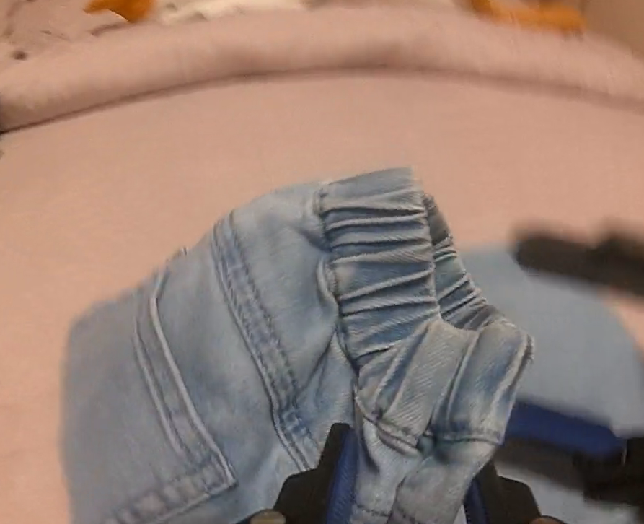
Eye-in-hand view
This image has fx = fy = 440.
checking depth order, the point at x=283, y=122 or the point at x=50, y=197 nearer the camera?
The point at x=50, y=197
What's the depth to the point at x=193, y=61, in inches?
15.9 inches
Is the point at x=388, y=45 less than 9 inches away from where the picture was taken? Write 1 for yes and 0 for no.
0
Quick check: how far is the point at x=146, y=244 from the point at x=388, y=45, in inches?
13.4 inches
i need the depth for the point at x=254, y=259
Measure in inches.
5.4 inches
